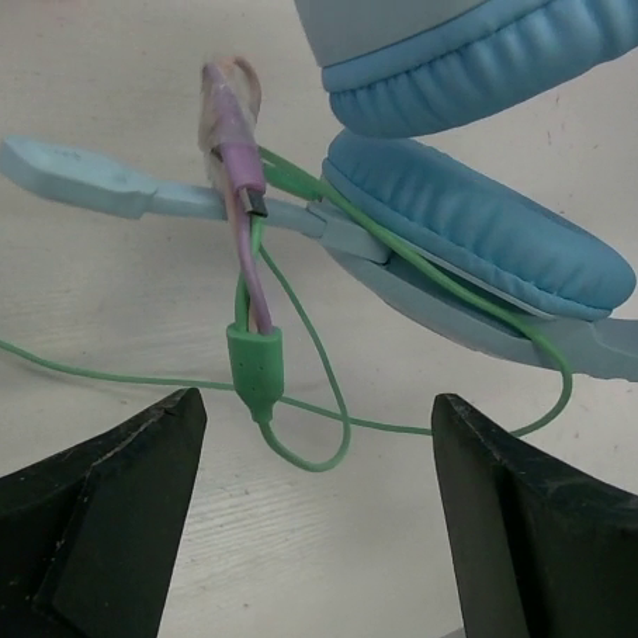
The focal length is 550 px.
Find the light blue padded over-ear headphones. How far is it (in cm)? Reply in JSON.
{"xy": [412, 66], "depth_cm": 12.1}
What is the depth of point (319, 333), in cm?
37.0
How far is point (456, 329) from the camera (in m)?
0.18
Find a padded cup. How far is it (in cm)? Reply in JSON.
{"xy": [434, 203], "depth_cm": 15.5}
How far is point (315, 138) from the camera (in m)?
0.39
